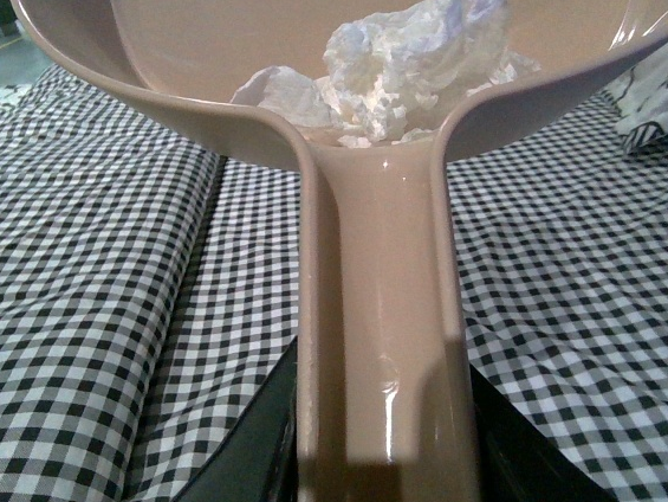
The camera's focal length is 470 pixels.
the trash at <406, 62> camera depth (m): 0.13
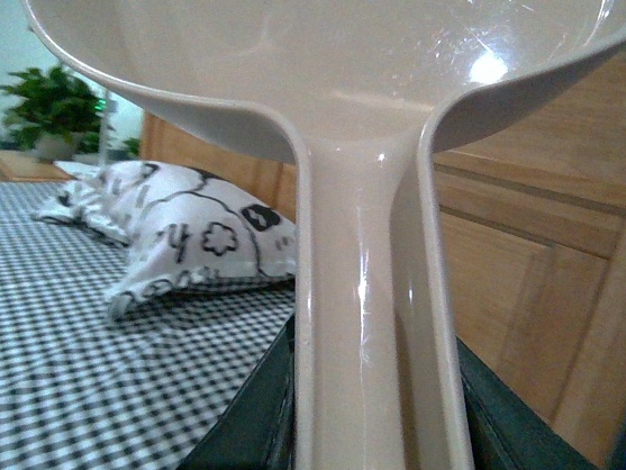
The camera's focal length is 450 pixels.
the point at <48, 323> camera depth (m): 0.64
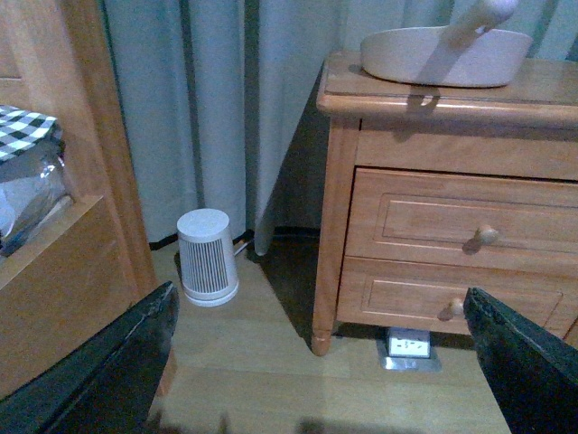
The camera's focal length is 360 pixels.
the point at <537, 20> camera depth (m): 0.63
